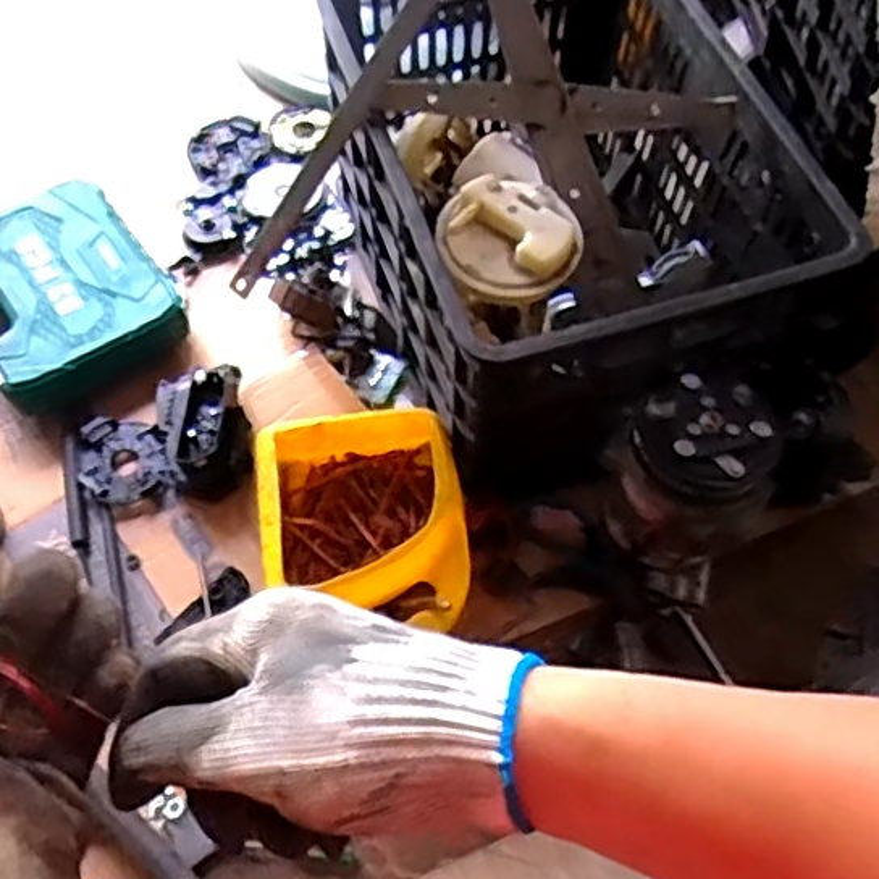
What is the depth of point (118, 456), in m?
0.906
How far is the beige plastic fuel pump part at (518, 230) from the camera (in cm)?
76.2
